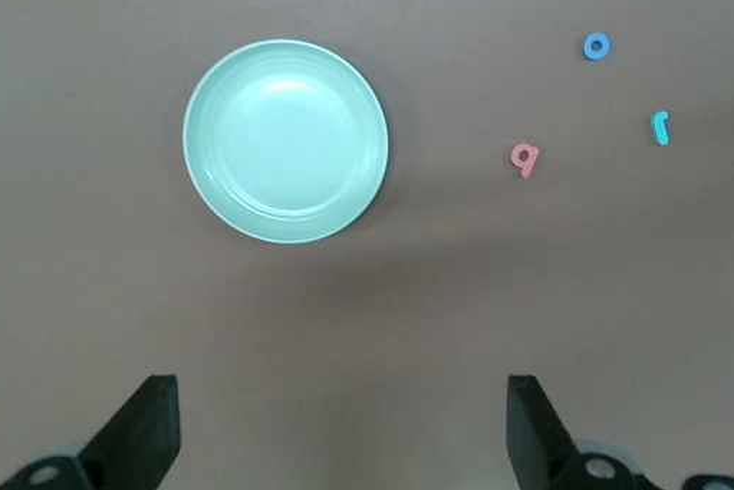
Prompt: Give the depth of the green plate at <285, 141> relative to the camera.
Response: 0.556 meters.

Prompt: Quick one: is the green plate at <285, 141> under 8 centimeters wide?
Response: no

